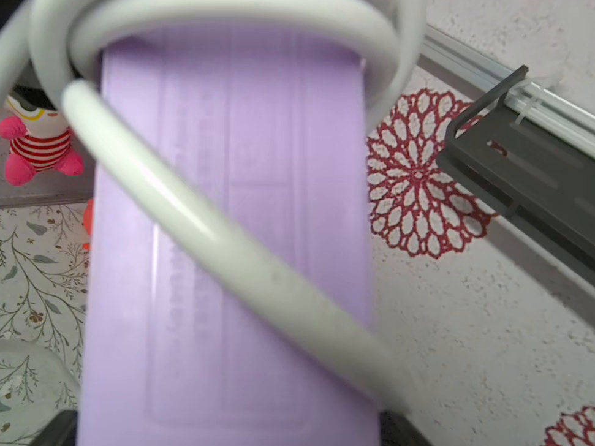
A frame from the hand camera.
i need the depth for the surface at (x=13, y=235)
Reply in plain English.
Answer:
In this image, the depth of the surface at (x=13, y=235) is roughly 52.9cm.
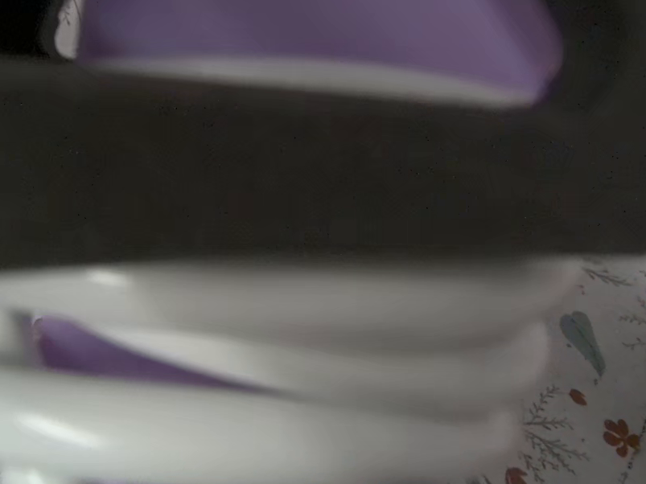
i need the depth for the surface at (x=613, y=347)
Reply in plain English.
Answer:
In this image, the depth of the surface at (x=613, y=347) is roughly 33.2cm.
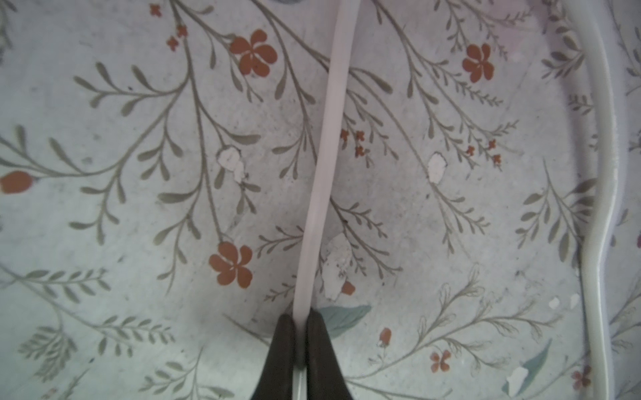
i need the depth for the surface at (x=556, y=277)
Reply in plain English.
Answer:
In this image, the depth of the surface at (x=556, y=277) is roughly 10.6cm.
